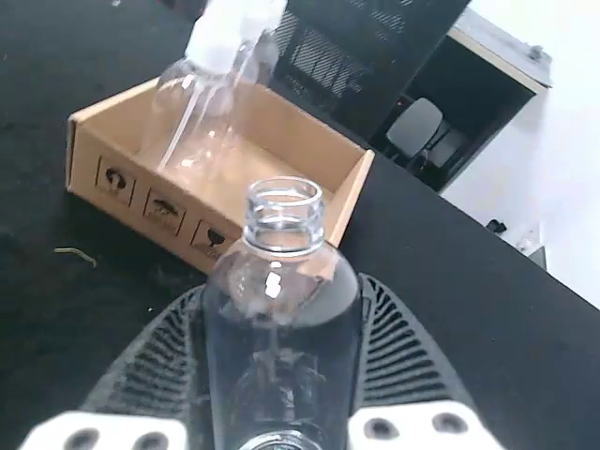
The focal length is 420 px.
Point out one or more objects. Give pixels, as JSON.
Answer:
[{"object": "open bottle", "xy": [281, 300]}]

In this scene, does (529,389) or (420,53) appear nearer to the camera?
(529,389)

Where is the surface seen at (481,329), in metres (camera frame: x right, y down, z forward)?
(0.144, 0.085, 0.332)

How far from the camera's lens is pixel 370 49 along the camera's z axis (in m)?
0.613

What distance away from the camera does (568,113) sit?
51.11 inches

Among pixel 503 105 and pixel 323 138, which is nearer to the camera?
pixel 323 138

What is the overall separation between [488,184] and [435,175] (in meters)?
0.189

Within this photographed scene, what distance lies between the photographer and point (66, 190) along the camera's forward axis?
252 millimetres

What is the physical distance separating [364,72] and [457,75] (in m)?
0.834

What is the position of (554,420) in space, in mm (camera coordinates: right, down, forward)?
(182, 141, 299)

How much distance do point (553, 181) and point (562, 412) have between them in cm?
121.9

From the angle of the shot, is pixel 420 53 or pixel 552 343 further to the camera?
pixel 420 53

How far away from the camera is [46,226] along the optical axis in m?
0.231

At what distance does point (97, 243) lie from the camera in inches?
9.34

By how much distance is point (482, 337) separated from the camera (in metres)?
0.325

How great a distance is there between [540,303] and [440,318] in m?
0.141

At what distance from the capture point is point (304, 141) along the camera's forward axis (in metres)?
0.359

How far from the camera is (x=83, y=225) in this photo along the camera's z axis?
241 mm
